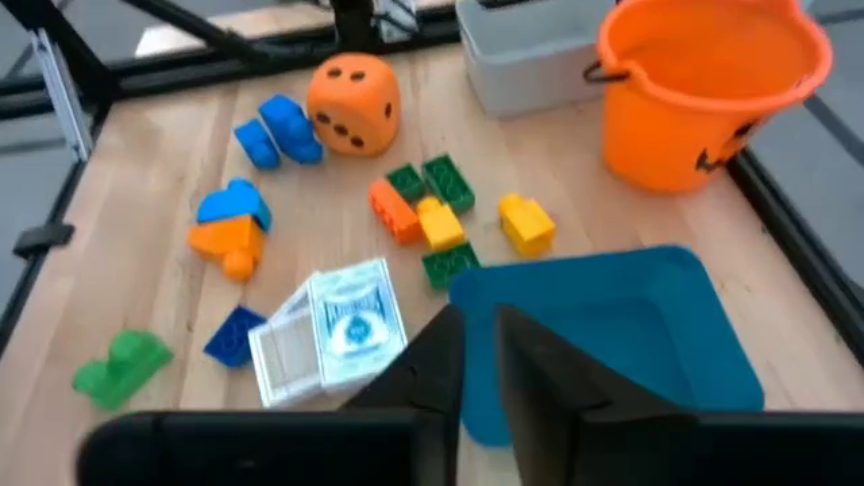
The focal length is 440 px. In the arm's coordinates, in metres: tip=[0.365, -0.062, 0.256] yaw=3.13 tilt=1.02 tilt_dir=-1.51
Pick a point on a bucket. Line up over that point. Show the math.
Bucket: at (708, 88)
Where the gripper would land: below the image
Offset right in the image ≈ 0.244 m
Offset up in the image ≈ 0.335 m
Image right, in the arm's axes = (cos(yaw), sin(yaw)) = (cos(3.13), sin(3.13)) = (-1.000, 0.012)
Image up, in the arm's axes = (-sin(yaw), cos(yaw)) = (-0.012, -1.000)
Move = offset right × image right + offset up × image up = 0.244 × (-1.000, 0.012) + 0.335 × (-0.012, -1.000) = (-0.248, -0.332) m
New position = tip + move = (0.365, -0.062) + (-0.248, -0.332) = (0.117, -0.394) m
Length of the move = √((-0.248)² + (-0.332)²) = 0.414 m
Lined up already (within 0.02 m)? 0.414 ≥ 0.02, so no
